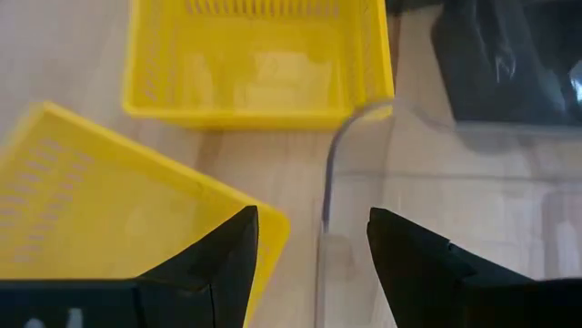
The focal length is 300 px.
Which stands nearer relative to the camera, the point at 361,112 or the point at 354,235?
the point at 361,112

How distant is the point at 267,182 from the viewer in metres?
0.211

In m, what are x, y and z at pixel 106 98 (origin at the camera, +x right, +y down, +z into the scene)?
(-0.134, -0.049, 0.215)

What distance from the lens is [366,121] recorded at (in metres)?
0.225

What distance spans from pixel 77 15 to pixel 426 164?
291 mm

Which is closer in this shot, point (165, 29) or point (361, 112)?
point (361, 112)

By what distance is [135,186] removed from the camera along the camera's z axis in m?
0.203

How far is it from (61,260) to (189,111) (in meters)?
0.133

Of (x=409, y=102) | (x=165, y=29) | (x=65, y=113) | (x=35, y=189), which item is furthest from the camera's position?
(x=409, y=102)

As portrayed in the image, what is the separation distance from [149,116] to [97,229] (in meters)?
0.093

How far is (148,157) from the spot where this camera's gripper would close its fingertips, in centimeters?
10.2

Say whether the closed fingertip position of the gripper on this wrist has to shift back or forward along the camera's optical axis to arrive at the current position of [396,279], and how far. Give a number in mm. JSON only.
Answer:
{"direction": "back", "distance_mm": 25}

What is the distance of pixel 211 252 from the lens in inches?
2.67

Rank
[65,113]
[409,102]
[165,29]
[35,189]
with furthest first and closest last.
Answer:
1. [409,102]
2. [165,29]
3. [35,189]
4. [65,113]

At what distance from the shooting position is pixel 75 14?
0.226 m

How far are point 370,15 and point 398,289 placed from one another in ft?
0.560

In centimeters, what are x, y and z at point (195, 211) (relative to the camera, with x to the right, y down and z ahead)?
(-6.4, 3.2, 20.2)

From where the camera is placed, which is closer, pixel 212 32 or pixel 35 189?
pixel 35 189

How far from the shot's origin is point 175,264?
0.062m

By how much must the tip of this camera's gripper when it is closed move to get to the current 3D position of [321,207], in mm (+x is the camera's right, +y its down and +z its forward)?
(12, 11, 101)

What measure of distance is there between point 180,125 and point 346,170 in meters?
0.121

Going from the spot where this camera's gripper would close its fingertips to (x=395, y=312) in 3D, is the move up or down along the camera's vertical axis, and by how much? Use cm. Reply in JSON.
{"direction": "down", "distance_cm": 2.4}

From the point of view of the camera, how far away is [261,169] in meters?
0.213

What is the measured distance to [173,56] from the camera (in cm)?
21.5

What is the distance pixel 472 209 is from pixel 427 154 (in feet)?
0.169

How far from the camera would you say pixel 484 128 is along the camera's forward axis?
231 mm

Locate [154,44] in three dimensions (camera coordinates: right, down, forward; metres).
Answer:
(-0.089, -0.080, 0.193)
